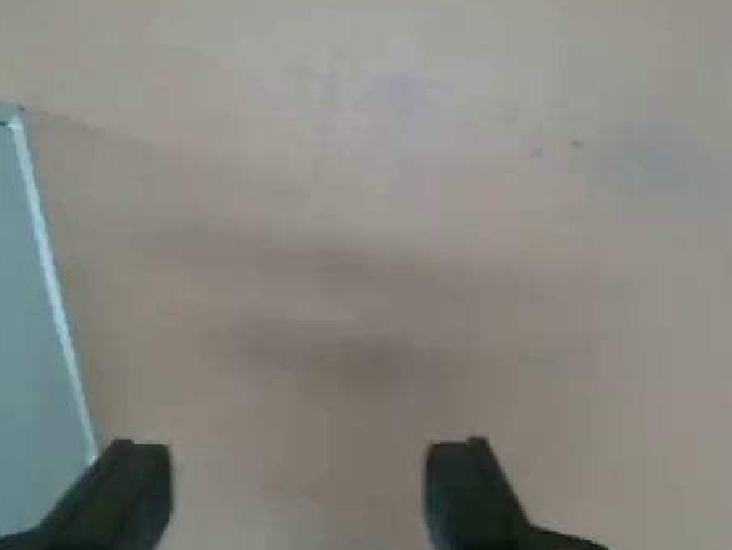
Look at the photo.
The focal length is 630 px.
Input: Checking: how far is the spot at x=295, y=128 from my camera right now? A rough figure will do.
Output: 21 in.
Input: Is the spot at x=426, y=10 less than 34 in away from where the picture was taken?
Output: yes
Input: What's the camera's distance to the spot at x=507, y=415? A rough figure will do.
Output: Estimated at 23 in.
